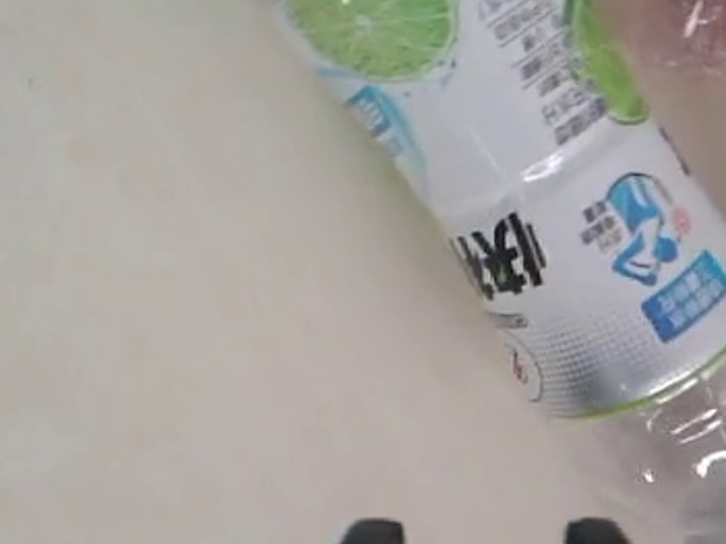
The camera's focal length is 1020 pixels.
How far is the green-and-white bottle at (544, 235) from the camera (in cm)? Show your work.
True size ≈ 5.7 cm
Endpoints: (473, 284), (675, 148)
Size in pixels = √((675 - 473)² + (284 - 148)²) = 244 px
Distance from the camera = focal length × true size / size in pixels = 1020 × 5.7 / 244 = 23.8 cm
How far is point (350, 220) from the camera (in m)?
0.28
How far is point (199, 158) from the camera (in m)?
0.26
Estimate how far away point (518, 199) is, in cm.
22.4
